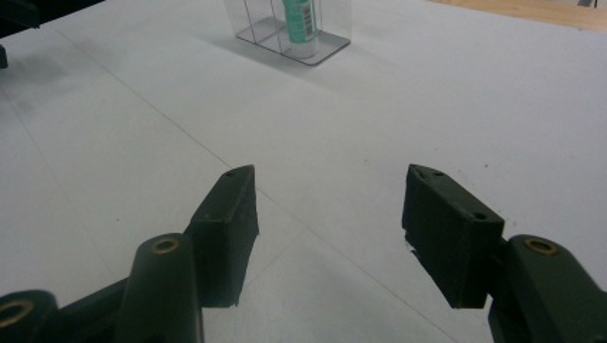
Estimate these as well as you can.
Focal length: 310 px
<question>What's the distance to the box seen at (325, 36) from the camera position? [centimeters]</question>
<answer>Looks like 28.6 centimeters.</answer>
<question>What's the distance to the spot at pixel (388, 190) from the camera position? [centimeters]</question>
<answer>Looks like 18.5 centimeters.</answer>
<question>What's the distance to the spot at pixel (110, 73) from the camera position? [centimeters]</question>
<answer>Looks like 33.4 centimeters.</answer>
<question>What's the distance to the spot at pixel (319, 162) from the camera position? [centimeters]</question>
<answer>Looks like 20.8 centimeters.</answer>
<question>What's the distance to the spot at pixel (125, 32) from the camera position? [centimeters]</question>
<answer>Looks like 40.2 centimeters.</answer>
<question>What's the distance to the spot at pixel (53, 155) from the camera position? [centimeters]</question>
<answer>Looks like 25.3 centimeters.</answer>
